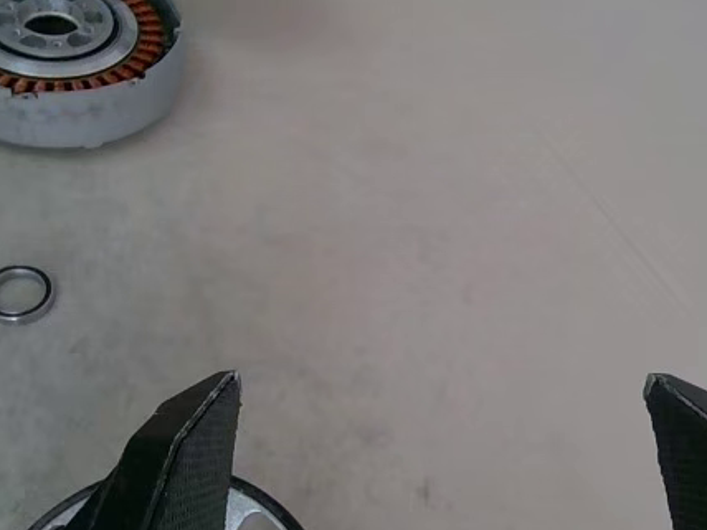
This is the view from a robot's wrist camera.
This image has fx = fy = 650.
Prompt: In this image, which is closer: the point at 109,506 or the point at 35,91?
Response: The point at 109,506

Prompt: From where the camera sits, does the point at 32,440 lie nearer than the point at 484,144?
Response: Yep

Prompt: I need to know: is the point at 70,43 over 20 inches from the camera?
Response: Nope

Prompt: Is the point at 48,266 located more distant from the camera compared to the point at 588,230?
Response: Nope

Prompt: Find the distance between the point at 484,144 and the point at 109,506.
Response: About 9.5 inches

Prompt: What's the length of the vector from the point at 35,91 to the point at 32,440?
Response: About 4.4 inches

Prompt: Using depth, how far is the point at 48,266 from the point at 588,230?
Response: About 7.9 inches

